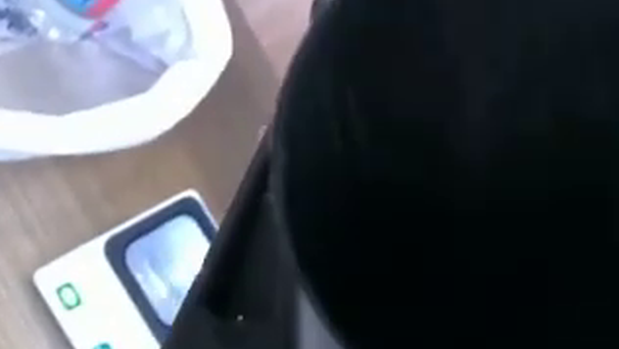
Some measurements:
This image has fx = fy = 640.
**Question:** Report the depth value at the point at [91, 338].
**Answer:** 44.1 centimeters

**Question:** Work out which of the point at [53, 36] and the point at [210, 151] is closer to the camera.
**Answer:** the point at [53, 36]

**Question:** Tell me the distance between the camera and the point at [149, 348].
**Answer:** 43.3 centimeters

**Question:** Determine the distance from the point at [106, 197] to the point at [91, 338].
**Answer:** 12.5 centimeters

